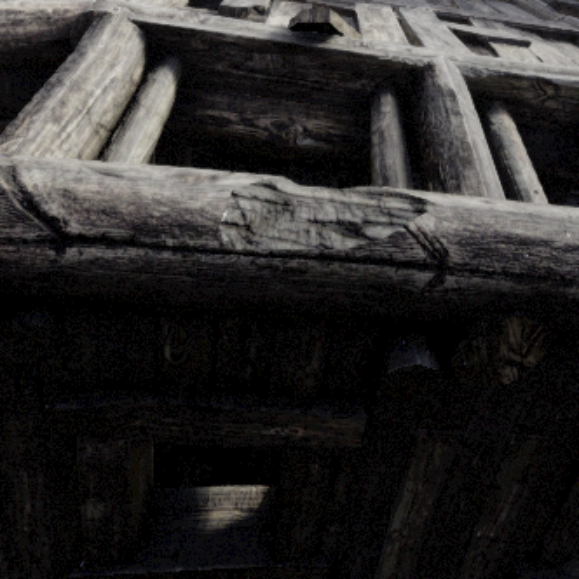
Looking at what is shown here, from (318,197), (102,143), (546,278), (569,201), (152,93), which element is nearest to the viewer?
(546,278)

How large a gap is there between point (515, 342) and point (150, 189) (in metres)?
1.54

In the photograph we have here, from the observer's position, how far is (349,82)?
12.3 feet

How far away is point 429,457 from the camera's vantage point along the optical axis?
108 inches

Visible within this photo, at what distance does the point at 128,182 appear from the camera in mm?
2106

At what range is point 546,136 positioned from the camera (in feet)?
12.7

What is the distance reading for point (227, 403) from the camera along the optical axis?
2485 millimetres

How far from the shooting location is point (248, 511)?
337cm

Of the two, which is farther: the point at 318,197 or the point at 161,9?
the point at 161,9

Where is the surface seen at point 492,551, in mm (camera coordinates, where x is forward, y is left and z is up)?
(3157, -1139, -1432)

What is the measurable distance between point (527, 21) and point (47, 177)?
5.37 meters

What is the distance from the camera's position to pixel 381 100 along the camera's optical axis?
142 inches

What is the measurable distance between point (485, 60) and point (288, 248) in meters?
2.70

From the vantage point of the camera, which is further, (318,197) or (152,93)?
(152,93)

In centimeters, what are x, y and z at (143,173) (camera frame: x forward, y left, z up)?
(217, 54, 45)

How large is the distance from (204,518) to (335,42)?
10.2 feet

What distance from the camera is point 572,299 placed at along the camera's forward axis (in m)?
2.08

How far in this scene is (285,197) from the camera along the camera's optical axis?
2.25 metres

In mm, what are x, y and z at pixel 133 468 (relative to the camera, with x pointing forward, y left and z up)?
(2798, 698, -802)

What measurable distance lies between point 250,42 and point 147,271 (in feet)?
7.35

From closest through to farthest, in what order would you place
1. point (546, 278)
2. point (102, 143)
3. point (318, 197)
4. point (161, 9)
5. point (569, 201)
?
point (546, 278)
point (318, 197)
point (102, 143)
point (161, 9)
point (569, 201)

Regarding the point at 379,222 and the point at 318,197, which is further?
the point at 318,197

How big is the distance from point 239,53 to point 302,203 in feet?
6.41
